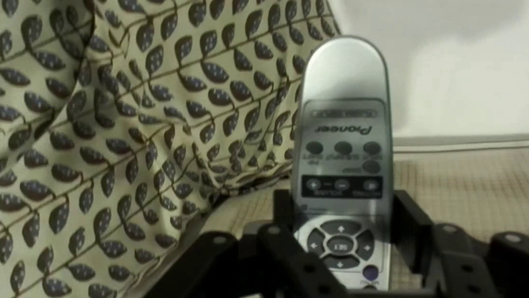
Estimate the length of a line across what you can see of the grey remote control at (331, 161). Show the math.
Physical size ≈ 4.2 cm
Edges: (293, 160), (392, 164)
Apparent size = sqrt((392 - 293)^2 + (164 - 160)^2) = 99 px
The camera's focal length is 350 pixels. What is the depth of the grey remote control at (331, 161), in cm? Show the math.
Depth = focal length * physical size / apparent size = 350 * 4.2 / 99 = 14.8 cm
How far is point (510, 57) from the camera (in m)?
0.312
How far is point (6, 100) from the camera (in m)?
0.244
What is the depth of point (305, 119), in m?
0.149
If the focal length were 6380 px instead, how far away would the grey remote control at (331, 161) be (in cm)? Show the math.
Depth = focal length * physical size / apparent size = 6380 * 4.2 / 99 = 270.7 cm
